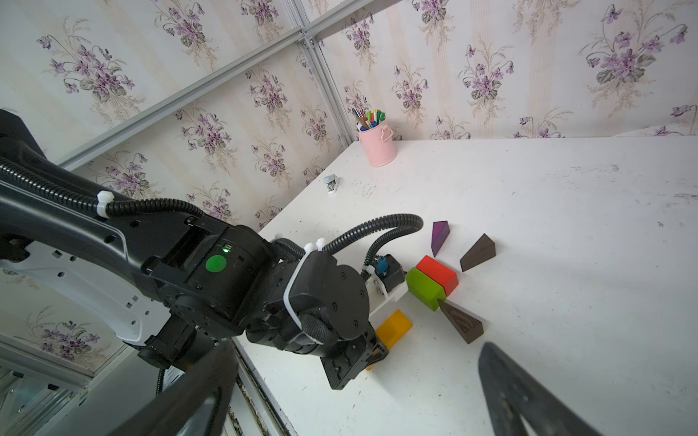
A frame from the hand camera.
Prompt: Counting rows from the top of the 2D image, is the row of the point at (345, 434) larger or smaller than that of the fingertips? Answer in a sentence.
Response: The row number is larger for the point at (345, 434).

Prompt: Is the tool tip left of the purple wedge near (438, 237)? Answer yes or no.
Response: yes

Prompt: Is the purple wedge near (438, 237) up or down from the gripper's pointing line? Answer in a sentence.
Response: To aim directly at the purple wedge near (438, 237), the end effector must shift, in its own frame, down.

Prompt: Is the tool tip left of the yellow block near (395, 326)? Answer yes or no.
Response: yes

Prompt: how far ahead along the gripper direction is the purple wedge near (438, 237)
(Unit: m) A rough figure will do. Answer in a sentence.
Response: For the fingertips to be even with the purple wedge near (438, 237), the arm must advance 0.32 meters.

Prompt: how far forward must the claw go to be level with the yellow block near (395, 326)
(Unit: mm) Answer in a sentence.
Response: Measured along the approach axis, the fingertips are short of the yellow block near (395, 326) by 208 millimeters.

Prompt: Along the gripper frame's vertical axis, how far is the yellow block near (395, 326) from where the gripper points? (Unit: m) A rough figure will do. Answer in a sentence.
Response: The TCP, moving up or down in the gripper's frame to center on the yellow block near (395, 326), needs to go 0.22 meters down.

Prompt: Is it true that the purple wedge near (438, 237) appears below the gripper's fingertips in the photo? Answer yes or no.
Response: No.

